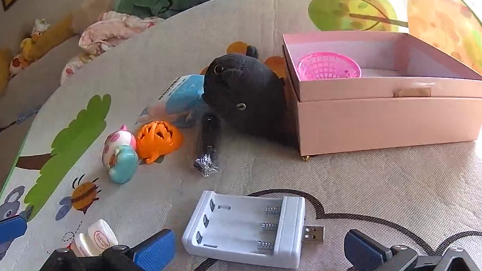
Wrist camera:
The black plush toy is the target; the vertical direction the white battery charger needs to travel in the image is up.
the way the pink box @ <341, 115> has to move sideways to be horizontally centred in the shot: left.
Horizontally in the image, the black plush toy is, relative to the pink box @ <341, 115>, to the left.
